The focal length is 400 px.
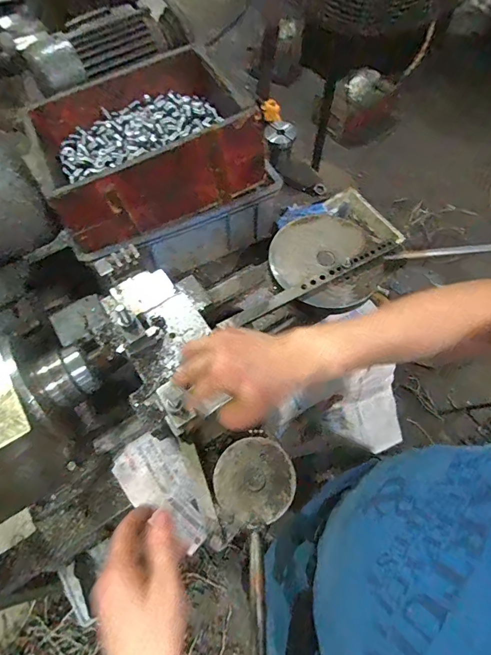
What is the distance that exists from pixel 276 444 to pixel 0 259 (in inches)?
19.90

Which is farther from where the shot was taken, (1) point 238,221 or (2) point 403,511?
(1) point 238,221

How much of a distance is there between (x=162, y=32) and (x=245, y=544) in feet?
3.31

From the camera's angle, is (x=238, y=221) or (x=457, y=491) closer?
(x=457, y=491)

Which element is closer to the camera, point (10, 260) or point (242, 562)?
point (242, 562)

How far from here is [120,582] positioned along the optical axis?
28.6 cm

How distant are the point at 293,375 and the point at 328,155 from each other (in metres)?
1.91

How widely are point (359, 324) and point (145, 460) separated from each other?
1.439 feet

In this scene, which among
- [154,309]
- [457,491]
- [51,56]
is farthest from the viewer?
[51,56]

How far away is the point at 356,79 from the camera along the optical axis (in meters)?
1.95

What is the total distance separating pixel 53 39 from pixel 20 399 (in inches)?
30.45

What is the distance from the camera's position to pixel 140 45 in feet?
2.85

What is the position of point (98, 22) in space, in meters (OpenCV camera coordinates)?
(-0.310, -0.644, 0.840)

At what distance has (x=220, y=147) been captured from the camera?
0.64 metres

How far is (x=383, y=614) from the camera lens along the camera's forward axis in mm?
256

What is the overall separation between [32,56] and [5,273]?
508 millimetres

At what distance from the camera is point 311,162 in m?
1.99

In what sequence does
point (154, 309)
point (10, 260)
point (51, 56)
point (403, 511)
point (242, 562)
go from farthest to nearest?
point (51, 56)
point (10, 260)
point (154, 309)
point (242, 562)
point (403, 511)

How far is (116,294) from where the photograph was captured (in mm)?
620

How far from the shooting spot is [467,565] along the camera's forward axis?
0.23 m

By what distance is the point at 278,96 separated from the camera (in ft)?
6.55

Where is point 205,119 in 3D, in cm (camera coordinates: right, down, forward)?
(-7.3, -38.2, 73.0)

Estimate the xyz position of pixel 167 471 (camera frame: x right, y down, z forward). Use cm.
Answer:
(-12.7, 23.3, 64.2)
